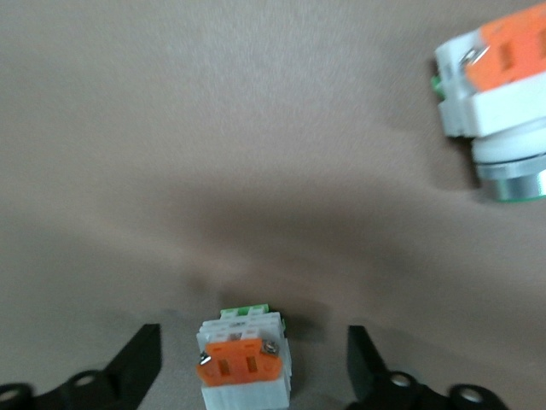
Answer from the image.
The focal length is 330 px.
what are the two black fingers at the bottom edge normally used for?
they're used for gripping and picking things up.
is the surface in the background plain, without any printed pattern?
yes, it's a plain surface with just some shadows on it.
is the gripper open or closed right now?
it's open.
